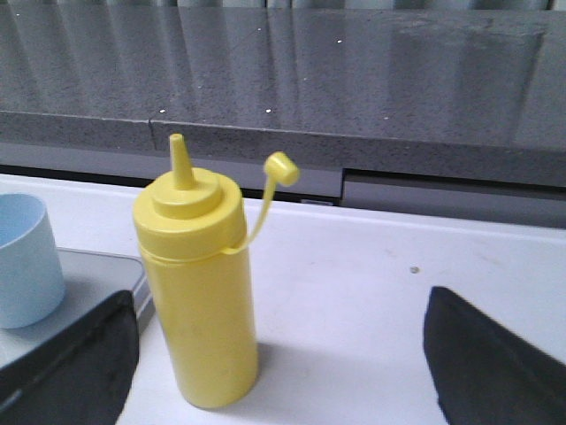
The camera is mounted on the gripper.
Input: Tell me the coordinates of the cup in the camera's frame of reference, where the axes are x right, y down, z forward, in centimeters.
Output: (-17.6, 5.9, 31.2)
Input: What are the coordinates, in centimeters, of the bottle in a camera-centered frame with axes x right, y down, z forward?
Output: (-4.8, 1.0, 23.0)
